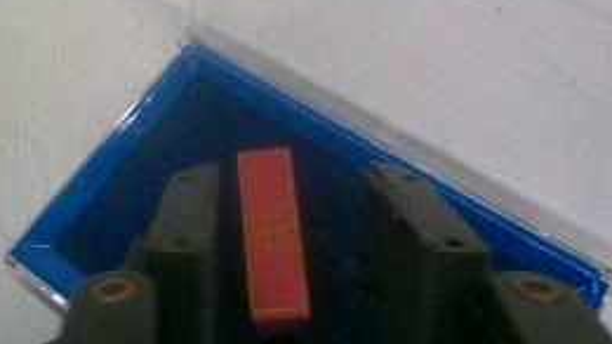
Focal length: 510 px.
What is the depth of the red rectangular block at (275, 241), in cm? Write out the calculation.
Actual span: about 1.1 cm
Endpoints: (243, 245), (301, 238)
Apparent span = sqrt((301 - 243)^2 + (245 - 238)^2) = 58 px
Depth = focal length * actual span / apparent span = 510 * 1.1 / 58 = 9.7 cm
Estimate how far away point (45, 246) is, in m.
0.139
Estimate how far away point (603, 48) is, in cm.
16.9
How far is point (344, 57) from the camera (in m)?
0.174
